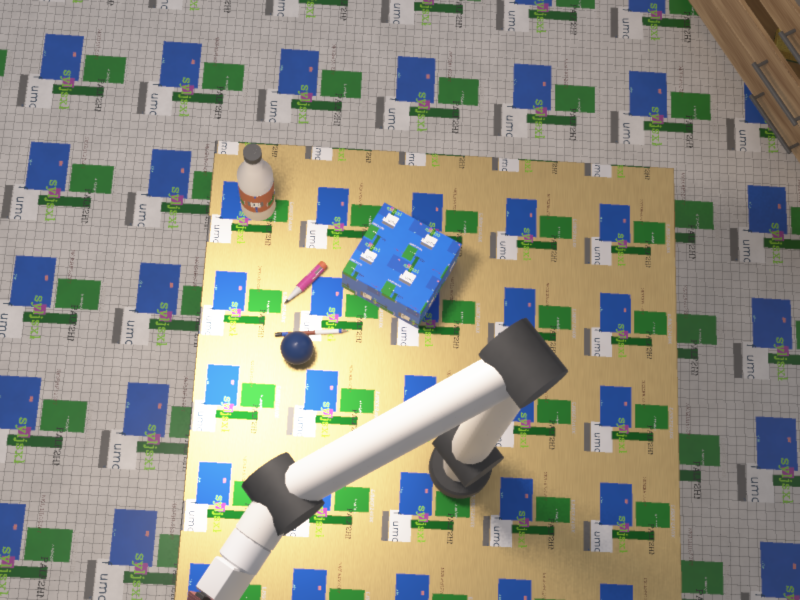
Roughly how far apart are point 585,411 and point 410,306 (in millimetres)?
350

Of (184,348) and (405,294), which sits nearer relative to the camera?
(405,294)

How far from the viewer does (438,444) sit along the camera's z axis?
2.207 metres

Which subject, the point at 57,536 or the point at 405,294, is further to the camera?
the point at 57,536

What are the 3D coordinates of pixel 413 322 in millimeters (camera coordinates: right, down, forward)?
(23, 38, 2413)

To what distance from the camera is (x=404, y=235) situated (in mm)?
2393

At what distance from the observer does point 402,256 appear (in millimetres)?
2381

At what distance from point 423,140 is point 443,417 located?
5.109 feet

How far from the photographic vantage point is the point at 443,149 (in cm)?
327.5

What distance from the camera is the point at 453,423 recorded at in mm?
1818

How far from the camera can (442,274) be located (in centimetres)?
237.5

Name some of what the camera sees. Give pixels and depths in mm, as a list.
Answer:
- box (400, 265): 2376 mm
- bottle (255, 184): 2333 mm

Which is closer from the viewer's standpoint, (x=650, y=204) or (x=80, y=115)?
(x=650, y=204)

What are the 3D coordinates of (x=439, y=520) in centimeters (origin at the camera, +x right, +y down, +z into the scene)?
(6.5, 36.4, 233.5)

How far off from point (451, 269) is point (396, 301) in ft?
0.485

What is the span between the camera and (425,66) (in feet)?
10.949

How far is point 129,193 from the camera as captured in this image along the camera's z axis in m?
3.201

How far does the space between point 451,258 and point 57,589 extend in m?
1.172
